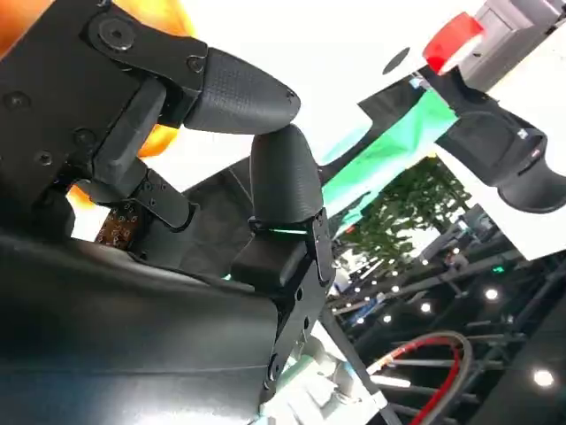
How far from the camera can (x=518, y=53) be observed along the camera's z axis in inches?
60.85

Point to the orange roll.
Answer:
[159,12]

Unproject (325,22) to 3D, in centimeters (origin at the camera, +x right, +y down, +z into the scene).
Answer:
(4.4, -19.8, 35.4)

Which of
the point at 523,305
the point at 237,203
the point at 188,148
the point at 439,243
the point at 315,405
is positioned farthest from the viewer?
the point at 439,243

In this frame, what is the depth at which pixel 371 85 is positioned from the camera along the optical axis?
0.597 m

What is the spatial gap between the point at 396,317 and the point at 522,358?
2.040m

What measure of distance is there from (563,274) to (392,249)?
1936 mm

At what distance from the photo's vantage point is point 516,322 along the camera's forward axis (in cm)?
402.7

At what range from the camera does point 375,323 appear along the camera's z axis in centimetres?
551.3

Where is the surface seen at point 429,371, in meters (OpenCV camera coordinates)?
(2.012, 2.156, 4.737)

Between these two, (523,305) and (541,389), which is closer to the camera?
(541,389)

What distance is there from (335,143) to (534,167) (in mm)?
1193

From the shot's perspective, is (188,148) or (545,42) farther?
(545,42)

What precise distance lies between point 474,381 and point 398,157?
3992 mm

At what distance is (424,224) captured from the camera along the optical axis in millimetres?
4228

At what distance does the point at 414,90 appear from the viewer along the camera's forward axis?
1.028 meters

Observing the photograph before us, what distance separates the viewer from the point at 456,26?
55.9cm

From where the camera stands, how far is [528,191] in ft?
4.015
